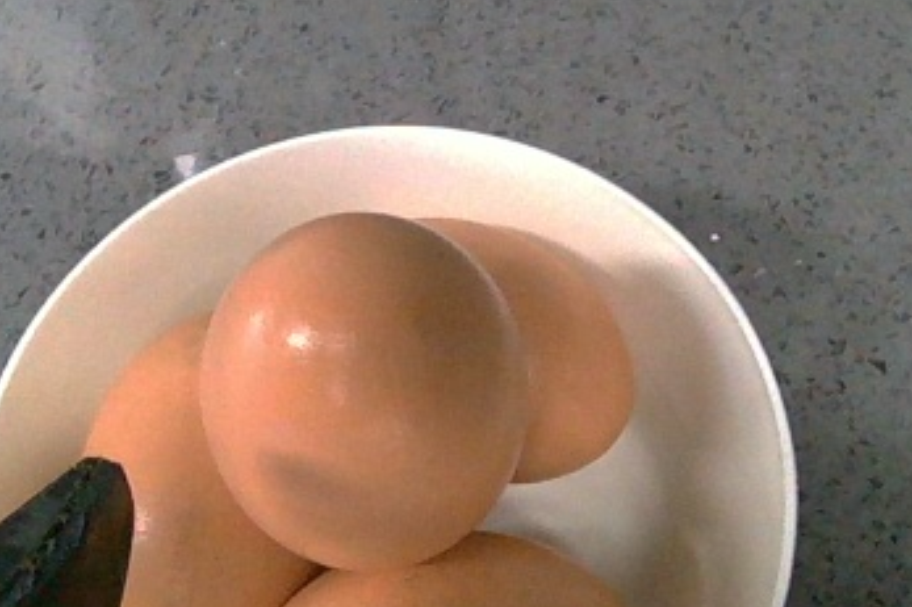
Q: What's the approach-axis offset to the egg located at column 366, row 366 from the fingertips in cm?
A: Around 2.1 centimetres.
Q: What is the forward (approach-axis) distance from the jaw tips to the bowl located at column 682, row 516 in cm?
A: Around 4.8 centimetres.
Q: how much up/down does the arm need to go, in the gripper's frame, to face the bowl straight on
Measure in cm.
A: 5.0 centimetres down.
